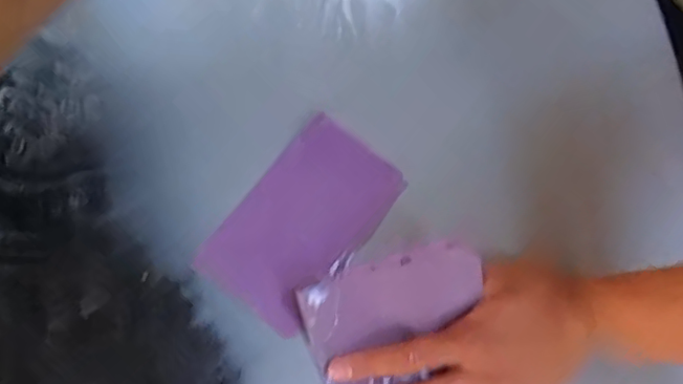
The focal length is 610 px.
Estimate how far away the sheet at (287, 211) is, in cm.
41.6
